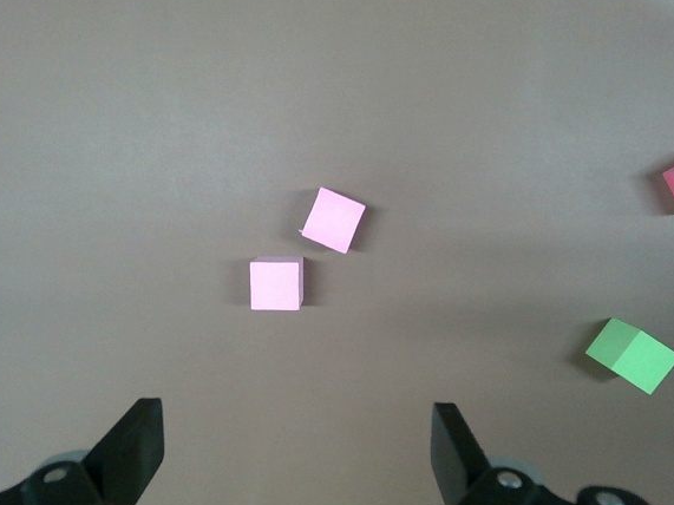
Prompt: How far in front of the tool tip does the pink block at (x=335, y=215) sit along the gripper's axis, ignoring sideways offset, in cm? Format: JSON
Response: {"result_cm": 39.0}

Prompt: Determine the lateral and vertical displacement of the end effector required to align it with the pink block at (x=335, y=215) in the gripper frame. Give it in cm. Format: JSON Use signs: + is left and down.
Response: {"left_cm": -2.0, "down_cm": -7.3}

